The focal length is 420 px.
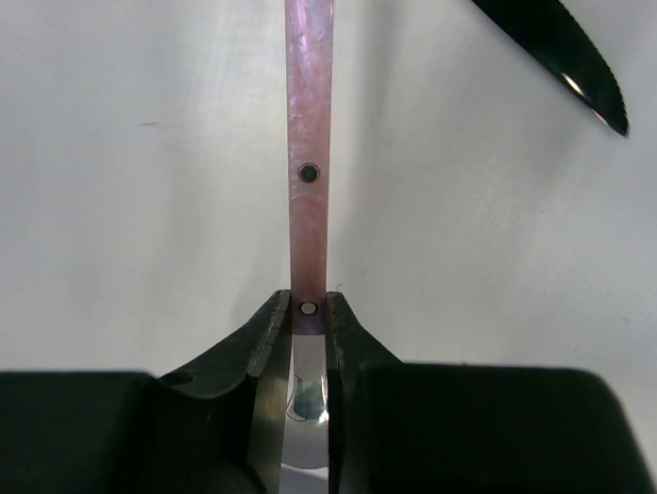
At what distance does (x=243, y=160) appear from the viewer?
18.0 centimetres

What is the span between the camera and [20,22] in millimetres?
162

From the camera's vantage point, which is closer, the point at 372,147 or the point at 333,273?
the point at 372,147

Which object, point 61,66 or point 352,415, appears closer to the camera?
point 352,415

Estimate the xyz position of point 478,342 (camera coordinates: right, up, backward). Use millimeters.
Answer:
(77, -49, -213)

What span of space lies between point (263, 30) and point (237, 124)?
37mm

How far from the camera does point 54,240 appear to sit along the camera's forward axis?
205mm

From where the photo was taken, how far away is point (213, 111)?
17.2 cm

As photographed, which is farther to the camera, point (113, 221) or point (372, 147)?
point (113, 221)

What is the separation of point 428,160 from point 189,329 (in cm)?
15.1

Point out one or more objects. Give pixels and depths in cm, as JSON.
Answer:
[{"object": "pink-handled utensil", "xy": [308, 152], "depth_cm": 10.8}]

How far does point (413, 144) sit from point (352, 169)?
2.7 cm

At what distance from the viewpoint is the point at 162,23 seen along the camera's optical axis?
0.522ft

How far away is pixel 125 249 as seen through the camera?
0.205 meters

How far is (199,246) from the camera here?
0.657ft

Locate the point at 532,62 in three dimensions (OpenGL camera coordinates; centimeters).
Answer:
(7.6, 6.9, -15.5)

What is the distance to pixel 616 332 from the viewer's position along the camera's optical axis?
0.672ft

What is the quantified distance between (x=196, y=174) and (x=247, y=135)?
3.0 centimetres
